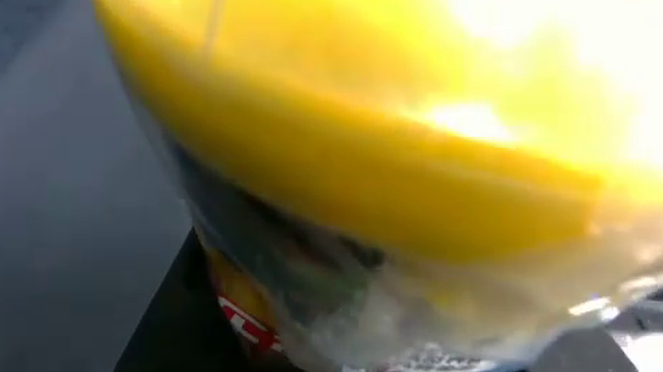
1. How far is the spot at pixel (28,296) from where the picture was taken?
21.7 cm
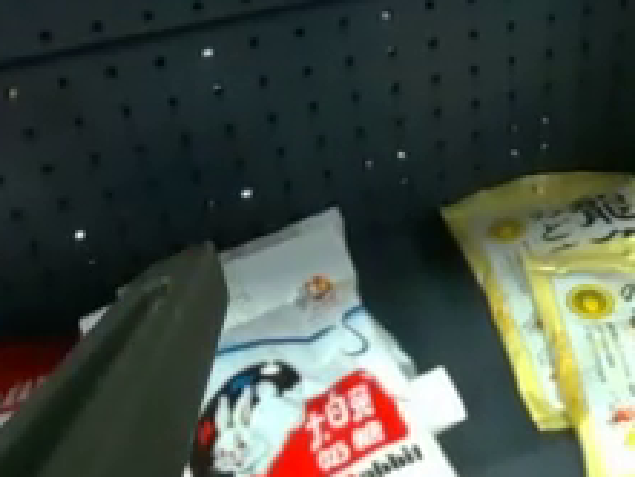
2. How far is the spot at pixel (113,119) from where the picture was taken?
53.8 cm
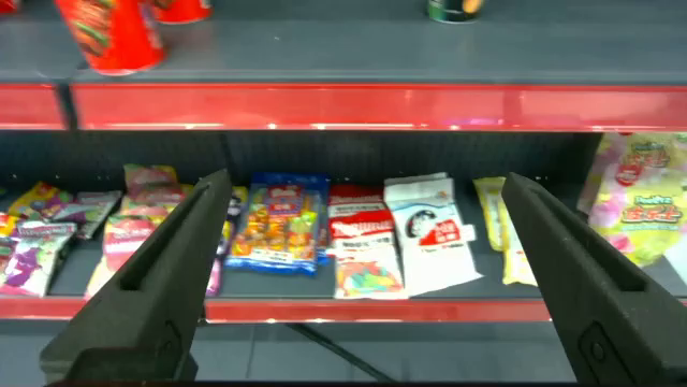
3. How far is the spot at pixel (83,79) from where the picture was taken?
31.1 cm
